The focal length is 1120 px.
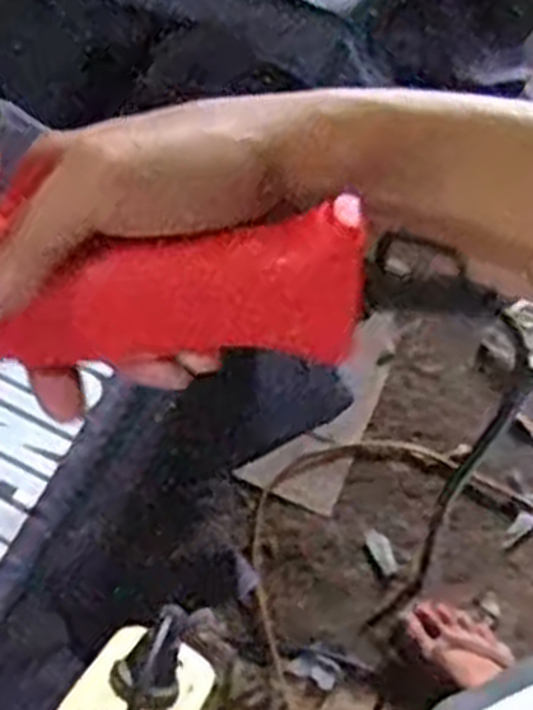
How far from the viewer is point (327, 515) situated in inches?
60.34

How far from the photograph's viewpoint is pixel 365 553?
1517mm

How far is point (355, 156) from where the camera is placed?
35.7cm

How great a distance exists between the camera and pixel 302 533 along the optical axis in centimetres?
151.8

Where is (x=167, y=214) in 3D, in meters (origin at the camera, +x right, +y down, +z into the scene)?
(-0.030, -0.043, 0.337)

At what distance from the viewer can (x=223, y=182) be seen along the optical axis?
33.7cm

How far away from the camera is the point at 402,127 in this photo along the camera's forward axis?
358 mm

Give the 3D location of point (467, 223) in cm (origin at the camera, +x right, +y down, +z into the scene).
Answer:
(6.6, -4.4, 37.8)

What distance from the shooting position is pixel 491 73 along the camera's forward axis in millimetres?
891

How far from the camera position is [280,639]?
1470 mm

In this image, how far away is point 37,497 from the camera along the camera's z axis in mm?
593
